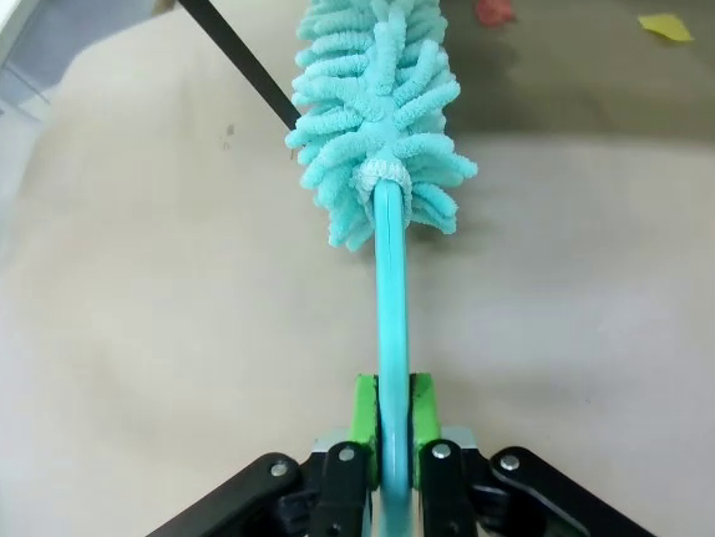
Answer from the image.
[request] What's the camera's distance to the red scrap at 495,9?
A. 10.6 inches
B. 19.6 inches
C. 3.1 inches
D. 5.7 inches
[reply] A
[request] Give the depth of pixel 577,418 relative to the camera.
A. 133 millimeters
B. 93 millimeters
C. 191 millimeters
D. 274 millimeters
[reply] C
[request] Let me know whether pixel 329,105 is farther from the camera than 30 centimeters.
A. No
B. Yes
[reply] A
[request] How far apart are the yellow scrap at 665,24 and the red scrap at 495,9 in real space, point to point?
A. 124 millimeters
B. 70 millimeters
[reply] A
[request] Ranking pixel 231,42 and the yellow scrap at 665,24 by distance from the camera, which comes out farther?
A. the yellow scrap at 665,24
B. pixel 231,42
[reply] A
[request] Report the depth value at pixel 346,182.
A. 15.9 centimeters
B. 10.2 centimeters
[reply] A
